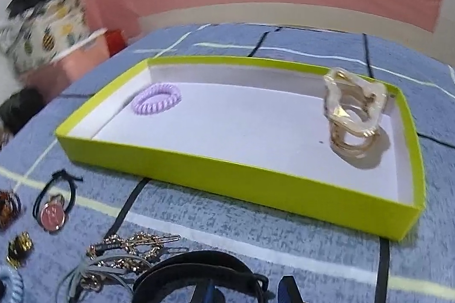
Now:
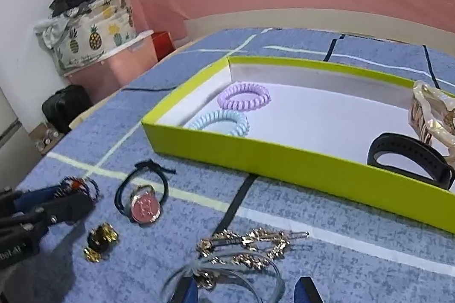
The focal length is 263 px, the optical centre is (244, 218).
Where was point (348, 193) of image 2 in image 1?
[230, 192]
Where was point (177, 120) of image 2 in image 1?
[90, 129]
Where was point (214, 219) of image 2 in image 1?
[106, 225]
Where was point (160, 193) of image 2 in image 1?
[67, 202]
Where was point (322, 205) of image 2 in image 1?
[204, 206]
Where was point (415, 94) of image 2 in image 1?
[325, 82]
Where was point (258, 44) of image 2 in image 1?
[190, 42]
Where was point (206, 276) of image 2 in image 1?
[93, 278]
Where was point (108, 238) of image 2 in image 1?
[24, 247]
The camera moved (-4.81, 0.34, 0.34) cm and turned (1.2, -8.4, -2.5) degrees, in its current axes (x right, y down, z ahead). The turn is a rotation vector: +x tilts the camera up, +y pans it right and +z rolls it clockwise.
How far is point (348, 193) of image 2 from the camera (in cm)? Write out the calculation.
Match in image 1: (230, 192)
Lens distortion: too large to triangulate
Estimated depth ≈ 15.0 cm
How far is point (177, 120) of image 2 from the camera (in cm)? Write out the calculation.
Match in image 1: (90, 129)
Lens distortion: too large to triangulate
Estimated depth ≈ 23.1 cm
